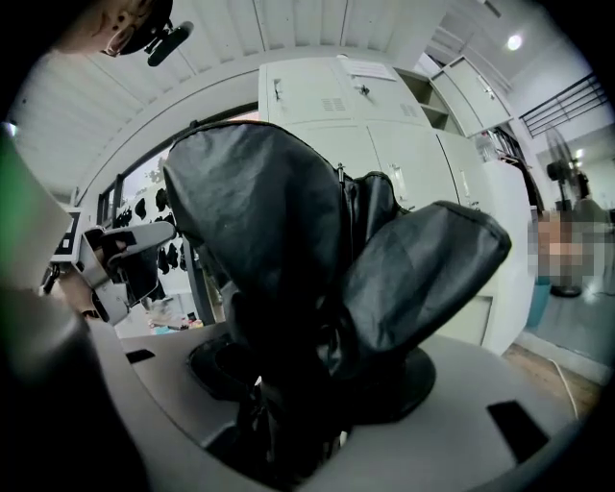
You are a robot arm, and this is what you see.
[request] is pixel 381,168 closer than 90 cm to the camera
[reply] Yes.
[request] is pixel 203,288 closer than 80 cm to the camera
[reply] No.
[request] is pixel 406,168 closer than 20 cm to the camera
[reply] No.
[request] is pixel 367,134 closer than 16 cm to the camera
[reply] No.
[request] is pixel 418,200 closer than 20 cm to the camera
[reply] No.
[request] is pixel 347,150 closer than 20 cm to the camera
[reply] No.
